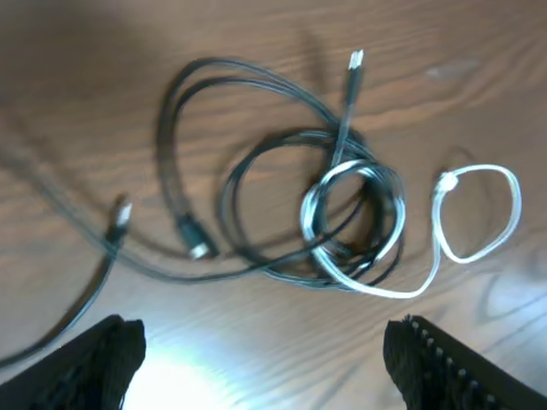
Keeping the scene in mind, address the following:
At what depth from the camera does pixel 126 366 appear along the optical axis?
96mm

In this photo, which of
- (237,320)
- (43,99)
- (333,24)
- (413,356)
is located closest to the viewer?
(413,356)

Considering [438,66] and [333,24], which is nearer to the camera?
[333,24]

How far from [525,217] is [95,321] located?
0.457 metres

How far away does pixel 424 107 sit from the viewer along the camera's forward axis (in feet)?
1.256

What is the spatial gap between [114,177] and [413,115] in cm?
28.6

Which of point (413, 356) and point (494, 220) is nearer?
point (413, 356)

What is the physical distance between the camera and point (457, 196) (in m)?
0.393

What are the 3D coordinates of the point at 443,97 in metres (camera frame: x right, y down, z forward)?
(0.179, -0.113, 0.396)

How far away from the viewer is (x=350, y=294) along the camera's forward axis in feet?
1.082

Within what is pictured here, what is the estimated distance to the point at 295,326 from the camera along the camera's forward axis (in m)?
0.305

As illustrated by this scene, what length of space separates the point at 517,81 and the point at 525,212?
15.8 centimetres

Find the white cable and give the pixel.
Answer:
[518, 207]

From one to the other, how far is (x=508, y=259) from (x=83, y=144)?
437 millimetres

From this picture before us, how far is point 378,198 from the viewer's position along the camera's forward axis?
34.9cm

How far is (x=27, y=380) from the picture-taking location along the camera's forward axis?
2.42 inches

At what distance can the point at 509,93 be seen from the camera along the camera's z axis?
44.1 cm

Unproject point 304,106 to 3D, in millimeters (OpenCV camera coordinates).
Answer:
(27, -85, 325)
